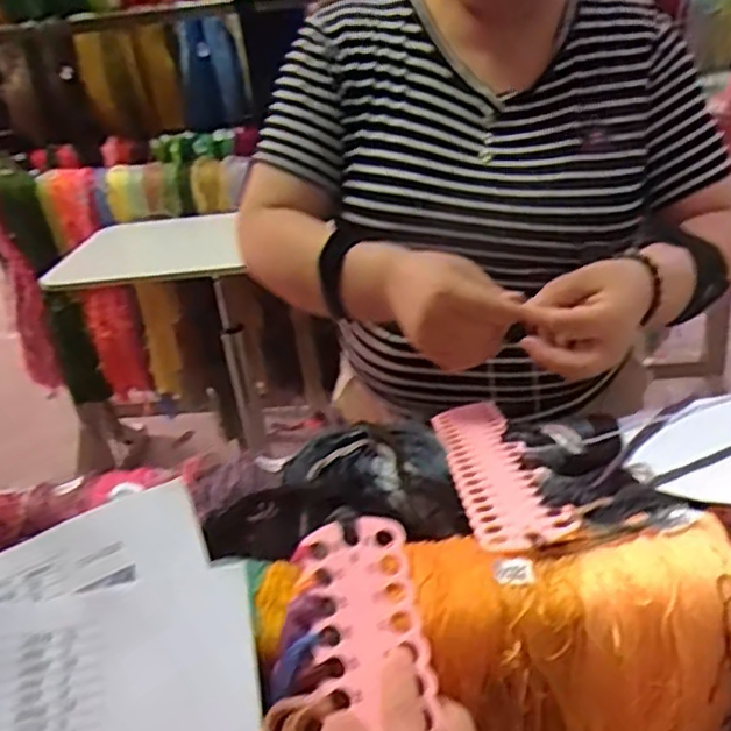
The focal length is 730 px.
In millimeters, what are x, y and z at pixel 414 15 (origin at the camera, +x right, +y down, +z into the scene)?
(51, -362, 752)

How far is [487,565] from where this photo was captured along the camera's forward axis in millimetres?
400

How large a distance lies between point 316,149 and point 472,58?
7.59 inches

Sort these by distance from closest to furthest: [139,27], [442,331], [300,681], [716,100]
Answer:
1. [300,681]
2. [442,331]
3. [716,100]
4. [139,27]

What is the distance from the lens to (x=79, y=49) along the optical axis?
4.711 ft

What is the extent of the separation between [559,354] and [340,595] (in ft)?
0.922

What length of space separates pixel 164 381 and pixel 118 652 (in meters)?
1.619

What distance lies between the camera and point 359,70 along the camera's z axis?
0.758 meters

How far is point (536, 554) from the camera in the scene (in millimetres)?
400

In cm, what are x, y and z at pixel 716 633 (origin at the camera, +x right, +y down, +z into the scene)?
(17.6, 13.5, 36.4)

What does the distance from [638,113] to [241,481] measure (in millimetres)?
534

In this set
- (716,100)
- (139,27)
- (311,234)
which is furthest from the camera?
(139,27)

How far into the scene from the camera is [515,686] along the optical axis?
38.0 cm

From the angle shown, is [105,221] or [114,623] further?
[105,221]

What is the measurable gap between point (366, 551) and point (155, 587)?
117 millimetres

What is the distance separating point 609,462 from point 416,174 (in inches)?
14.19

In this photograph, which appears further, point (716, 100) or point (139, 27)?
point (139, 27)

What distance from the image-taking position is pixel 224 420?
2.093m

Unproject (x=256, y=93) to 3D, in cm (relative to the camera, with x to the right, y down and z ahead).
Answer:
(-23.8, -59.4, 158.6)

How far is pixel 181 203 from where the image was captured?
5.284 feet

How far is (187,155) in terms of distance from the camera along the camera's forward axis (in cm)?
171.5

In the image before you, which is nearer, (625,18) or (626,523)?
(626,523)

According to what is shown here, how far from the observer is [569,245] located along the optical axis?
2.441 feet
